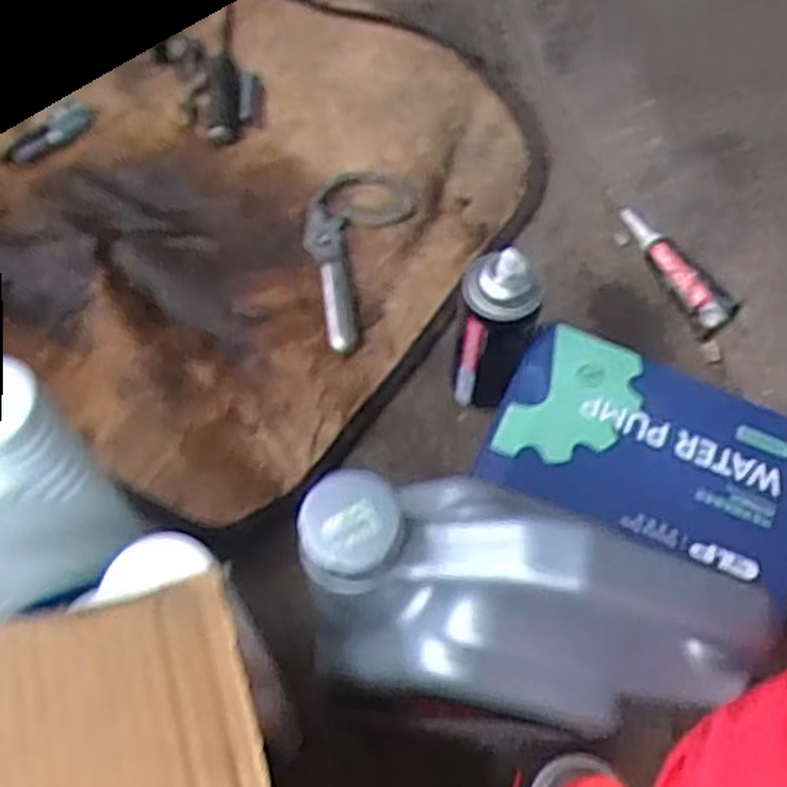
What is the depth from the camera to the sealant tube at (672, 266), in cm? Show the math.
Edge pixels: (629, 208), (718, 332)
Actual span across the view ≈ 14.0 cm
Apparent span = √((718 − 629)² + (332 − 208)²) = 153 px
Focal length ≈ 840 px
Depth = focal length × actual span / apparent span = 840 × 14.0 / 153 = 76.9 cm
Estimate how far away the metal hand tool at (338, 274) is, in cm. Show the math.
Edge pixels: (402, 177), (330, 348)
Actual span across the view ≈ 17.4 cm
Apparent span = √((402 − 330)² + (348 − 177)²) = 186 px
Depth = focal length × actual span / apparent span = 840 × 17.4 / 186 = 78.6 cm
